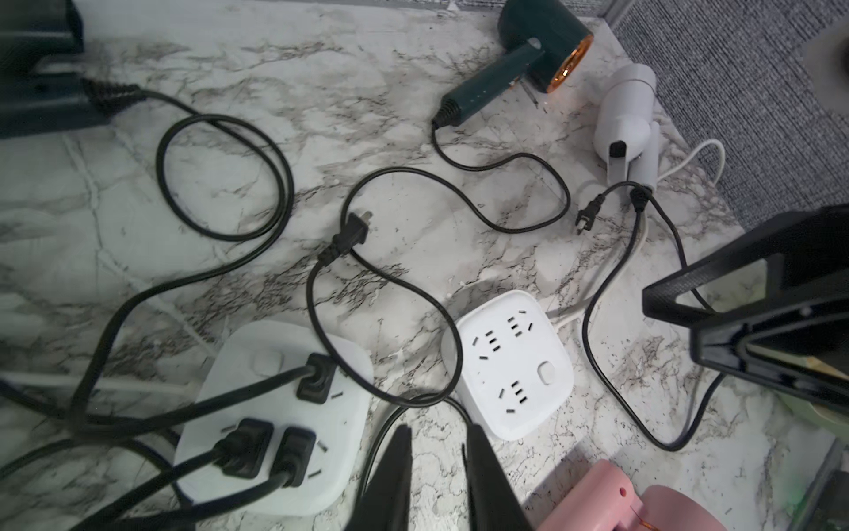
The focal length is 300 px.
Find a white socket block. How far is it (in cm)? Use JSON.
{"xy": [517, 379], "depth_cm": 23.3}
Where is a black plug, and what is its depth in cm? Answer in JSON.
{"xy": [352, 235], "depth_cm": 23.4}
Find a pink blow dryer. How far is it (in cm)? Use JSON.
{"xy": [602, 505], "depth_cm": 22.2}
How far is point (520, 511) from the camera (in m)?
0.06
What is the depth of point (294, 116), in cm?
27.6
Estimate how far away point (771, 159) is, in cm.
46.5
